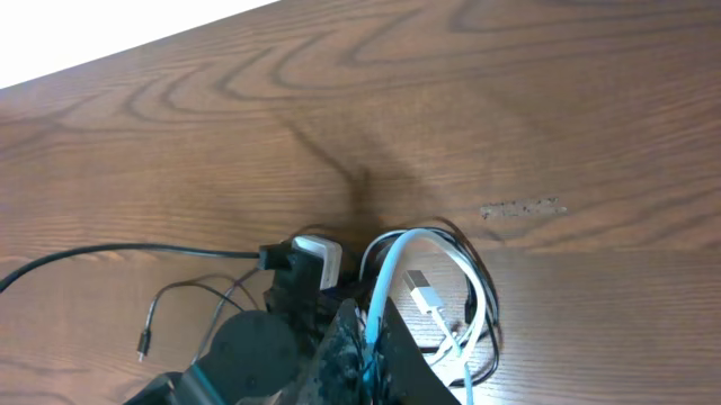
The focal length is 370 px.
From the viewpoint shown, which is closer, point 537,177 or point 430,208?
point 537,177

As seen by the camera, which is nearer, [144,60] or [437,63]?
[437,63]

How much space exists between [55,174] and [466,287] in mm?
732

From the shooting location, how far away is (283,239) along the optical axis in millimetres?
479

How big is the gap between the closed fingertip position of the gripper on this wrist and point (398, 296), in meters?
0.338

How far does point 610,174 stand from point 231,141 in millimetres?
457

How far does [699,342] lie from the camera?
1.051 ft

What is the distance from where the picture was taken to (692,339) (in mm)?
322

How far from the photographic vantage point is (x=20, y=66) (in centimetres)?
65.4

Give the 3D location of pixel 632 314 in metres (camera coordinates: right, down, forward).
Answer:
(0.258, 0.106, 0.339)

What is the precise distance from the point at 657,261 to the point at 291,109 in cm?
43.1

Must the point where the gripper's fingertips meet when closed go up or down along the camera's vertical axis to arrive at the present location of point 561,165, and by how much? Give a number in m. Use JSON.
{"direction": "up", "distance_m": 0.070}

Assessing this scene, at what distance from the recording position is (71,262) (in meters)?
0.634

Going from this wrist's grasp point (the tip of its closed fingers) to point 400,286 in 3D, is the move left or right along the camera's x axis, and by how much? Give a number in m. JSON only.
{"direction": "right", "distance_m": 0.050}

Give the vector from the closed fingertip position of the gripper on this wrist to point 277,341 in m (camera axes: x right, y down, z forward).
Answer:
(-0.054, 0.061, 0.154)

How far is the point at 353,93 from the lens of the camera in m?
0.450

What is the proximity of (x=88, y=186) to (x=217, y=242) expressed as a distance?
30.0cm

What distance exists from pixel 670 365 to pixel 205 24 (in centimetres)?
69.0

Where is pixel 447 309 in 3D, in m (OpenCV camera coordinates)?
(0.099, 0.119, 0.400)

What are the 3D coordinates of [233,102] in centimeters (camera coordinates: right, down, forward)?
(-17.5, -13.9, 51.7)

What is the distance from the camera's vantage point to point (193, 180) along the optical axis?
0.539 meters

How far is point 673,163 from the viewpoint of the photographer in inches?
13.05

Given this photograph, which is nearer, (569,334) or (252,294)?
(569,334)

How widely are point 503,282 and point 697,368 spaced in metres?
0.171

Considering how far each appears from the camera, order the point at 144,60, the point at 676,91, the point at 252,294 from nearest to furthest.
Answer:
the point at 676,91 < the point at 252,294 < the point at 144,60

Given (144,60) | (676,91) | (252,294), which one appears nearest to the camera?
(676,91)

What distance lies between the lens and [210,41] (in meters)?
0.538
